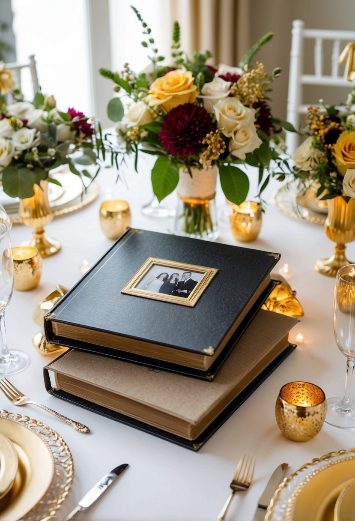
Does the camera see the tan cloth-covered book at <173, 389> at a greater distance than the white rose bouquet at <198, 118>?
No.
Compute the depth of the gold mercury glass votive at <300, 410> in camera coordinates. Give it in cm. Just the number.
108.1
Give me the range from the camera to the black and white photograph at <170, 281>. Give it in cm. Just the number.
122.6
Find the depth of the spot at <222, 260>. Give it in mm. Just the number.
1273
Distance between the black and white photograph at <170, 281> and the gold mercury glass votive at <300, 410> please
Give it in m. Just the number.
0.275
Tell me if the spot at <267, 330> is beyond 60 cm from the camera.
Yes.
